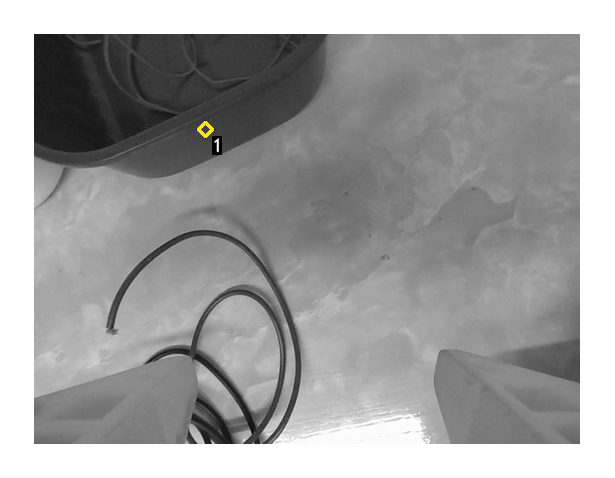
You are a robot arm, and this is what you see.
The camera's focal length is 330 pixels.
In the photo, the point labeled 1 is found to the left of the gripper.
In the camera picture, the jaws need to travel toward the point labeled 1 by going up.
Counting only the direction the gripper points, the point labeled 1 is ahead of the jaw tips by 8.6 cm.
